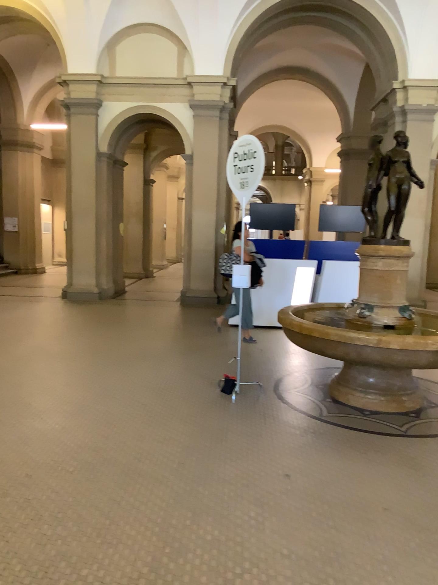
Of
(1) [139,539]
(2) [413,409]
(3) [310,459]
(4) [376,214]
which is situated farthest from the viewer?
(4) [376,214]

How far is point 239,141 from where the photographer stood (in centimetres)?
464

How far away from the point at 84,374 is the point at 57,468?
74.7 inches

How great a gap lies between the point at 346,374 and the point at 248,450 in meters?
1.58

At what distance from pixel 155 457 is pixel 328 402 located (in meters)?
1.83

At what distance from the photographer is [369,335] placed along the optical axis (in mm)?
4039

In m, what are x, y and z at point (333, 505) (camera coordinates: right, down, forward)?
(0.67, 1.28, 2.84)

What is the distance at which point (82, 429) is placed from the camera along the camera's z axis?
12.3ft

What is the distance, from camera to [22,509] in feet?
8.82

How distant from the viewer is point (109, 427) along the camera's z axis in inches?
150

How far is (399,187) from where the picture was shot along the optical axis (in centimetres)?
458

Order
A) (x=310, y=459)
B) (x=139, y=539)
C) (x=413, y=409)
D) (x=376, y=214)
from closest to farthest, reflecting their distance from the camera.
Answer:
(x=139, y=539), (x=310, y=459), (x=413, y=409), (x=376, y=214)

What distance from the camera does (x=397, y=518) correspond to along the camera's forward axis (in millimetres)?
2732

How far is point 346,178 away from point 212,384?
2.52 metres

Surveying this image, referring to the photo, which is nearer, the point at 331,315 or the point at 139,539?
the point at 139,539

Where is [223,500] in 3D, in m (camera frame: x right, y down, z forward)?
(0.03, 1.26, 2.85)

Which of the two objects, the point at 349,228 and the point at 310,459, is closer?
the point at 310,459

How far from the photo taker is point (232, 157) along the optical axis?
4723mm

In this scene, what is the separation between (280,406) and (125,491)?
1.85 m

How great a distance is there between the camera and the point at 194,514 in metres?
2.70

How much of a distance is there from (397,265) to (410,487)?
2.14 m

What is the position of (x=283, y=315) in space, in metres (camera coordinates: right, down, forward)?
(0.62, 0.28, 4.62)
